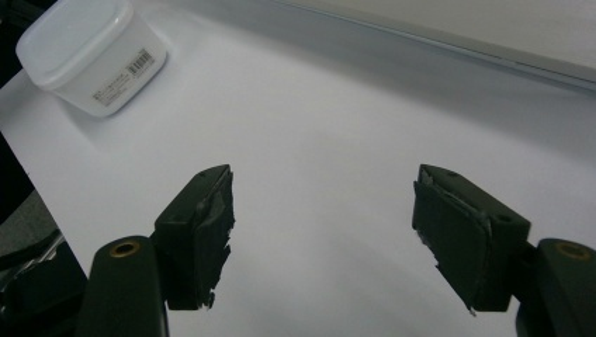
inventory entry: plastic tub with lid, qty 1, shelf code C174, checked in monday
### Give the depth of the point at [553, 40] relative to the camera.
~178 millimeters

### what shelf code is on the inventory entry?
C174

### How far is the point at [270, 268] from me, looking through this camera?
~194 millimeters

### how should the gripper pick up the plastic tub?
gently by its sides, keeping it level

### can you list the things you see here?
there's a lidded plastic tub with a barcode label, a white table surface and two dark gripper fingers.

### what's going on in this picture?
a gripper with worn dark fingers is open over a mostly empty white surface, with a small plastic tub off in the upper left corner.

### Depth estimate for the container @ [87, 54], please.
~268 millimeters

### From the camera's point of view, which is nearer: the point at [523, 141] or the point at [18, 277]?
the point at [523, 141]

